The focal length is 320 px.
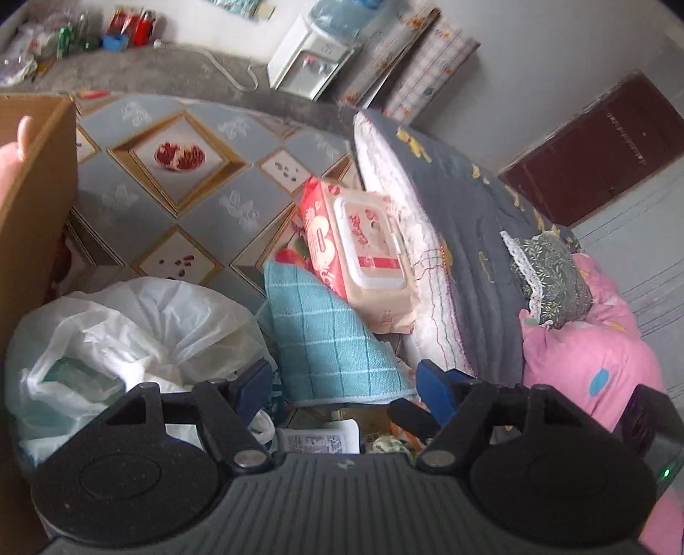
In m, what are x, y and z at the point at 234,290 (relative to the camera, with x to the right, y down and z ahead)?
(-0.105, -0.001, 0.287)

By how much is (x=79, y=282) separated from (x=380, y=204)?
328 mm

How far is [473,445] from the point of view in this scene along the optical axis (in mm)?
63

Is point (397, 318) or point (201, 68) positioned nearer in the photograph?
point (397, 318)

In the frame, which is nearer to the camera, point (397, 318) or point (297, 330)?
point (297, 330)

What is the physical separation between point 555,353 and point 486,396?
1.511 feet

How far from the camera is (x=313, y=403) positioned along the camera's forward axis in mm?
266

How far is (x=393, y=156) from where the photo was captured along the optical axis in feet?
1.348

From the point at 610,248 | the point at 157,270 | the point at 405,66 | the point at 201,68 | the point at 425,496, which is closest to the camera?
the point at 425,496

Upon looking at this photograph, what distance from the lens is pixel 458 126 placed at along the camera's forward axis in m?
1.962

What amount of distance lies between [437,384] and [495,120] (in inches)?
97.51

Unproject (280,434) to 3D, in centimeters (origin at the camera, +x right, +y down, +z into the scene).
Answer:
(-4.9, 10.7, 21.8)

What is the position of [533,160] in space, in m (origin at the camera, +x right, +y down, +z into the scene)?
(1.617, -1.134, 2.233)

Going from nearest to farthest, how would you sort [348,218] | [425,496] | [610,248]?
[425,496] < [348,218] < [610,248]

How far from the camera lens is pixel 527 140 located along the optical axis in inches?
84.39

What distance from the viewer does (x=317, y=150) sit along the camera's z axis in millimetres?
432

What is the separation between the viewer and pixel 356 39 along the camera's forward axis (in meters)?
1.131

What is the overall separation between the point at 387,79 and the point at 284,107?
654 millimetres

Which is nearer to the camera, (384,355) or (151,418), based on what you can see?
(151,418)

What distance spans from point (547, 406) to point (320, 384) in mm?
213

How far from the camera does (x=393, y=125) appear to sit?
0.468 meters

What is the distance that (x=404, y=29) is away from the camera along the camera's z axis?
1120mm

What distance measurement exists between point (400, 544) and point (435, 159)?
1.875ft
